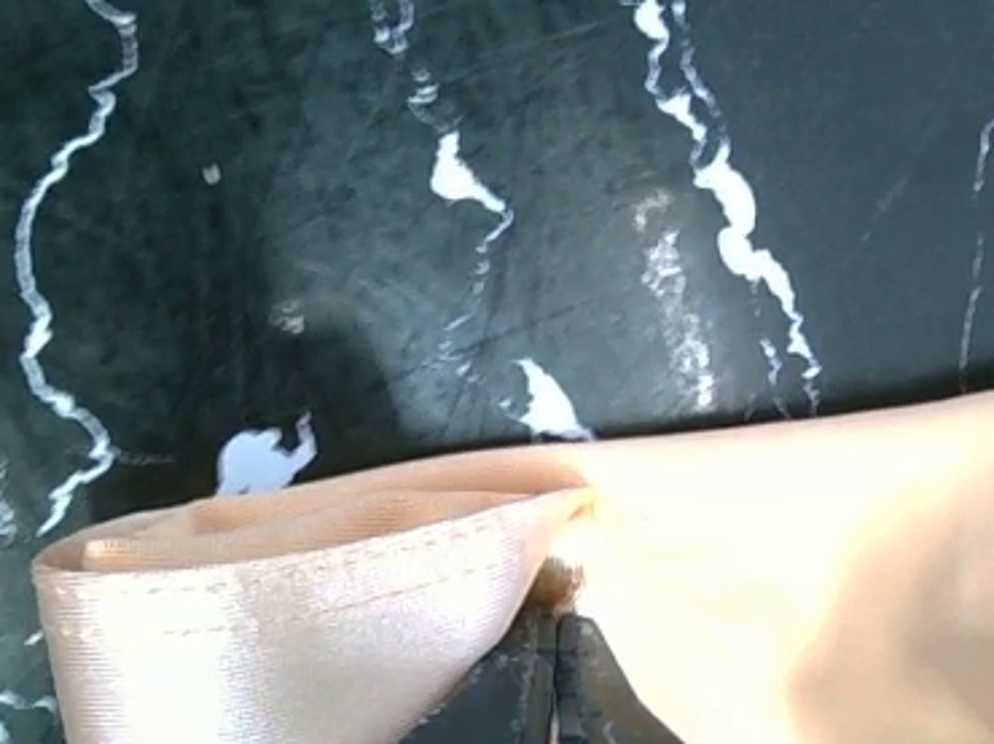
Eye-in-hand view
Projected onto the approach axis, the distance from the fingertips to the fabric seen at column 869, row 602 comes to 1.6 centimeters.
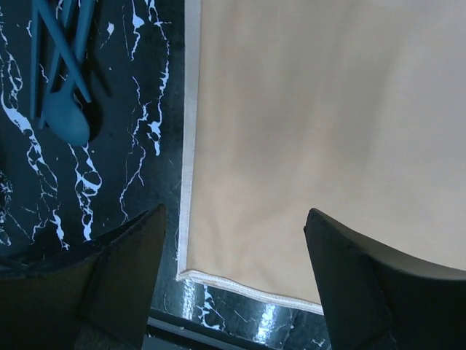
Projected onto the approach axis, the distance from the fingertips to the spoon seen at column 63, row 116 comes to 9.2 centimeters.
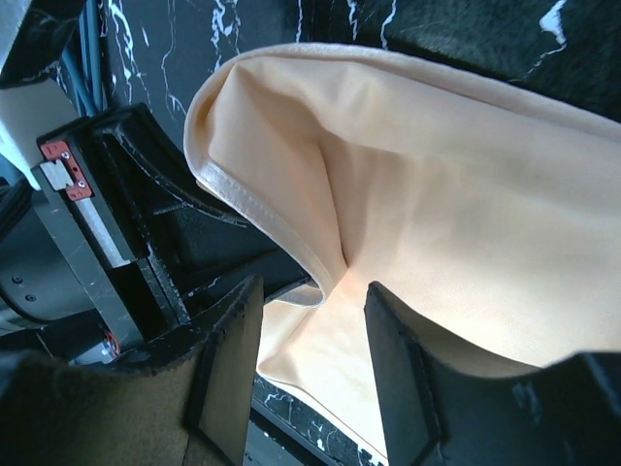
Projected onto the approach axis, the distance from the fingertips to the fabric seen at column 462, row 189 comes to 3.2 centimeters.
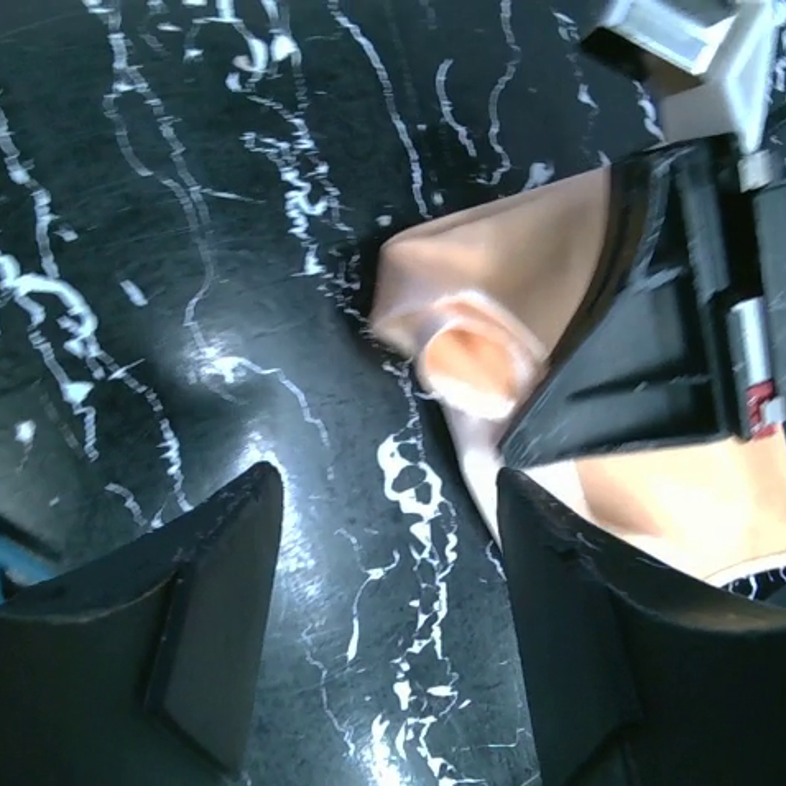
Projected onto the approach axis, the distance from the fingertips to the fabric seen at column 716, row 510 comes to 10.7 centimeters.
